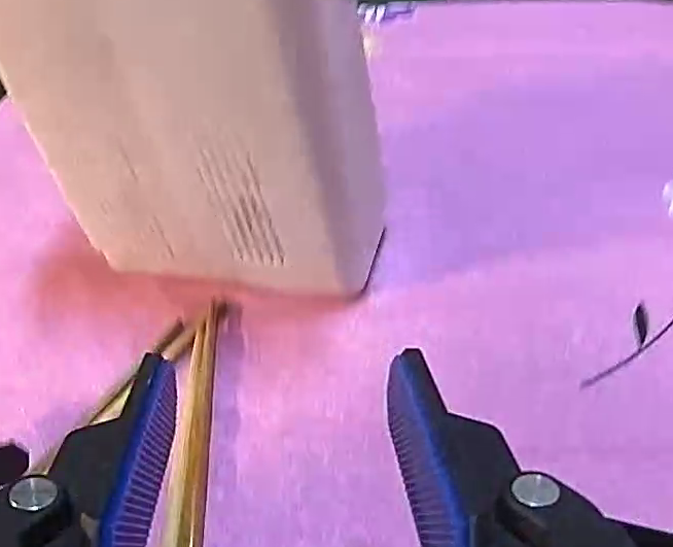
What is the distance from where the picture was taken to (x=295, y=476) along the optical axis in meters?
0.21

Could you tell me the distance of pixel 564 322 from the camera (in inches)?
9.33

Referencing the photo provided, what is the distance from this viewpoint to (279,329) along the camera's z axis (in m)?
0.26

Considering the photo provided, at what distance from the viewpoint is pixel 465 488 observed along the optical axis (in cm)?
8.7

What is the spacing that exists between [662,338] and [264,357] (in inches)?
6.19

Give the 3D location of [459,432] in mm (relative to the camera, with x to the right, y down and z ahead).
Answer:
(20, 26, 101)

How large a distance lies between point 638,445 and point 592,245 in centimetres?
9.6

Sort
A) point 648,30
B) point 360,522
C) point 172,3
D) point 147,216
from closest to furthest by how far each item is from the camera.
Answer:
point 172,3, point 360,522, point 147,216, point 648,30

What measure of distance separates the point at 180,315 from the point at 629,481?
0.19 meters

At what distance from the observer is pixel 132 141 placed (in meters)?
0.23

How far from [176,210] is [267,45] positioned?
9.4 cm

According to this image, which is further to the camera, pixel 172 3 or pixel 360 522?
pixel 360 522

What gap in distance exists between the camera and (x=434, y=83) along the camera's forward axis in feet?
1.21

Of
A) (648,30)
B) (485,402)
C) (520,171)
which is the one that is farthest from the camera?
(648,30)

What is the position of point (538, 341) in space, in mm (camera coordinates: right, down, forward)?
(77, 27, 234)

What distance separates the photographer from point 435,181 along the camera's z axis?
0.31 meters

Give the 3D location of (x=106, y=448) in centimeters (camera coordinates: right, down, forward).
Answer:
(-3.4, 2.7, 9.0)

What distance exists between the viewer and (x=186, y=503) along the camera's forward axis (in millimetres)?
207

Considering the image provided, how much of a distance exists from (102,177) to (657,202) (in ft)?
0.81

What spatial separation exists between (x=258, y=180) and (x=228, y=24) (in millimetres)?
63

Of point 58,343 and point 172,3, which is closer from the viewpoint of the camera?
point 172,3

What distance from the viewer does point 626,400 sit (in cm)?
20.9

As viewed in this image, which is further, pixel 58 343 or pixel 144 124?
pixel 58 343
